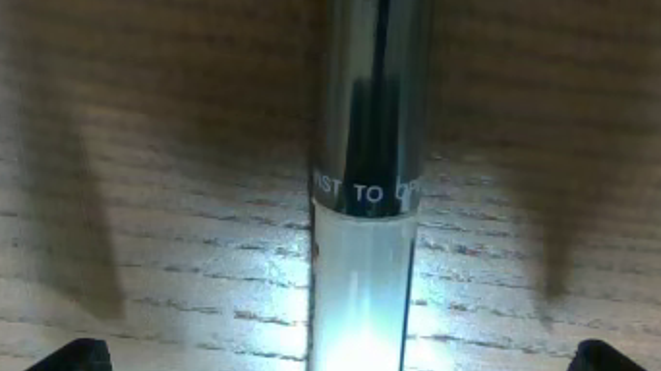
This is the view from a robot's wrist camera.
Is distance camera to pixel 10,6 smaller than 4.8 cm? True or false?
false
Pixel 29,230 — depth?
10.0 cm
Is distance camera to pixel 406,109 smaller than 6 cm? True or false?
false
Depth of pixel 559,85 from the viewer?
9.2 cm
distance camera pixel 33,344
10.8 cm
